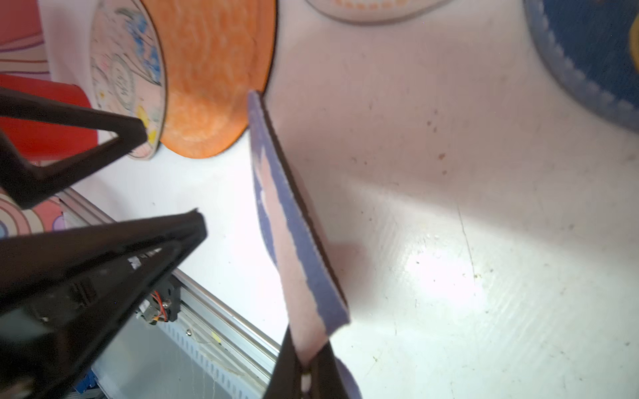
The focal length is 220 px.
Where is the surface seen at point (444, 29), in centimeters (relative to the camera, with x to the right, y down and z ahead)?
(7.6, -9.0, 12.7)

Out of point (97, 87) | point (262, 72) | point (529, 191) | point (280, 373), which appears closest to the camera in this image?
point (280, 373)

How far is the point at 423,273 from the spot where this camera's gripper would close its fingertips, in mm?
101

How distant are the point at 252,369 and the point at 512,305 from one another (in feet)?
0.900

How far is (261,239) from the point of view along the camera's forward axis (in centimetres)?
22.5

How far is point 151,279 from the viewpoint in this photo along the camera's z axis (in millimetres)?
100

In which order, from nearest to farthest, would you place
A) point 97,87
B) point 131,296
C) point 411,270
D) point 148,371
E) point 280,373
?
1. point 280,373
2. point 131,296
3. point 411,270
4. point 97,87
5. point 148,371

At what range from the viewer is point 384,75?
14.5 centimetres

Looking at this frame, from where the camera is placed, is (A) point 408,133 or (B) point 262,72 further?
(B) point 262,72

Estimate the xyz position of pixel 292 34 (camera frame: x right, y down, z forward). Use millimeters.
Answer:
(-14, -116, 169)

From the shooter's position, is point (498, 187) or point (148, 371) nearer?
point (498, 187)

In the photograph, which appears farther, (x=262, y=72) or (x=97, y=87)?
(x=97, y=87)

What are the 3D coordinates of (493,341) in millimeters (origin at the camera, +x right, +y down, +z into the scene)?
(120, 87, 146)

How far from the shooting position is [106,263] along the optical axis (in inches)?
3.25

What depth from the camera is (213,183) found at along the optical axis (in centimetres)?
24.2

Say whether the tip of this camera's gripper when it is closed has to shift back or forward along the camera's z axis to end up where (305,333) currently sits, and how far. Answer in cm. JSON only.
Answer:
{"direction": "back", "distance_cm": 2.9}

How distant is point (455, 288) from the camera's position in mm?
151

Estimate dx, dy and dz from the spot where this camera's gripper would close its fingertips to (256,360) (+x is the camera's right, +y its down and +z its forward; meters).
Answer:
(-0.066, 0.130, 0.173)

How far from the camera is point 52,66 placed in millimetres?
369

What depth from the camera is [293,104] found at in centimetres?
18.0

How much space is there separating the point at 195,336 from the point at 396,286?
29.8cm

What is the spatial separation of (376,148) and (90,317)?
16.8 centimetres

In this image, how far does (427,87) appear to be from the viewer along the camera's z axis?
136mm

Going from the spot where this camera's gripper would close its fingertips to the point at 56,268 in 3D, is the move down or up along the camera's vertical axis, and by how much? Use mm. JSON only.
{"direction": "up", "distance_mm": 31}

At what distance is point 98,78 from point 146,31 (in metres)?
0.138

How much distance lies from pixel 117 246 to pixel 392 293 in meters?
0.169

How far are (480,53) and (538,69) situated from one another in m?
0.028
